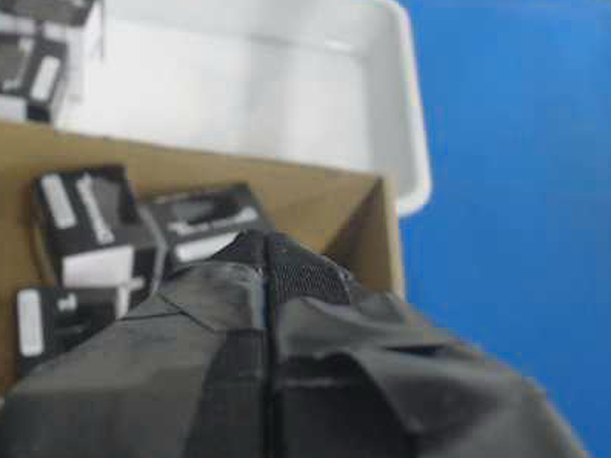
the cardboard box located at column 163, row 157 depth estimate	20.0 inches
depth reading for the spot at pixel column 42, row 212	19.0 inches
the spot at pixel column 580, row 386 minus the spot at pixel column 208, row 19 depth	-5.9 inches
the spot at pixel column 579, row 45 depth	29.4 inches
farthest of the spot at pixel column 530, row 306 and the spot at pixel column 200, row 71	The spot at pixel column 200, row 71
